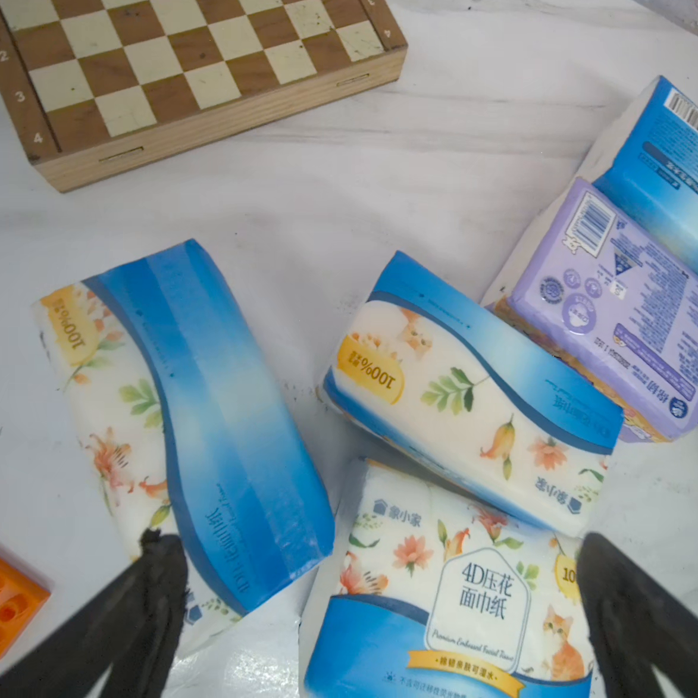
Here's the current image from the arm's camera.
Is the gripper going to be short of the wooden chessboard seen at (134, 71) even after moving 30 cm in the direction it points?
a: Yes
b: No
b
Forward gap along the gripper's pointing direction between gripper tips and the blue-and-white pack seen at (673, 171)?
a: 20.4 cm
b: 9.9 cm
a
left or right of the jaws: the blue-and-white pack seen at (673, 171)
a: left
b: right
b
Gripper-frame vertical error to the wooden chessboard seen at (134, 71)?
a: 10.9 cm down
b: 10.9 cm up
b
Do you need to move left to be aligned with the wooden chessboard seen at (134, 71)?
a: No
b: Yes
b
